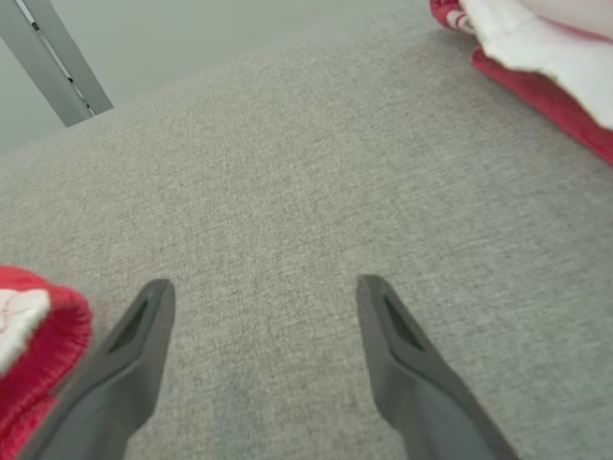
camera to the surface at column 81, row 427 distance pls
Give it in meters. 0.067 m.
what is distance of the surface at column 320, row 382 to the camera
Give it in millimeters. 117 mm.
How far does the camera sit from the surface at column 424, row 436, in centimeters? 7.3 cm.
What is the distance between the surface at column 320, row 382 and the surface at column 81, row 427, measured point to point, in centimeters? 6.3 cm.
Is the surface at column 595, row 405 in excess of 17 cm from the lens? No.
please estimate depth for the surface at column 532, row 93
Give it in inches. 6.7 in.
